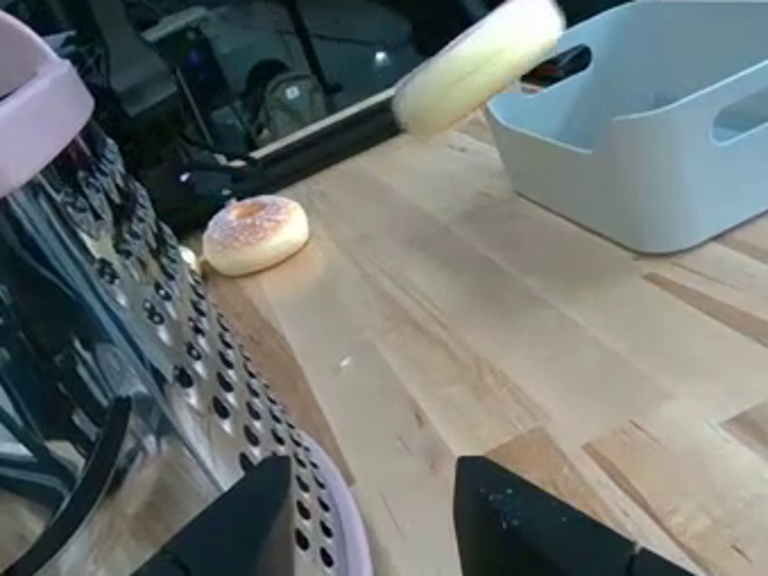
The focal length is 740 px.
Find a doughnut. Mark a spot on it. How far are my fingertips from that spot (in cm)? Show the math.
Where the fingertips would meet: at (387, 483), depth ≈ 10.9 cm
Doughnut: at (254, 234), depth ≈ 57.7 cm
Ahead = object depth - fingertip depth = 57.7 - 10.9 = 46.8 cm
Right of the fingertips ≈ -5.8 cm
Down from the fingertips ≈ -11.4 cm
Straight-line distance = sqrt(ahead^2 + right^2 + down^2) = sqrt(46.8^2 + (-5.8)^2 + (-11.4)^2) = 48.5 cm
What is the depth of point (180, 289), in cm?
22.6
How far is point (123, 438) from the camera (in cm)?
18.6
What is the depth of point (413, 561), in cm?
28.2
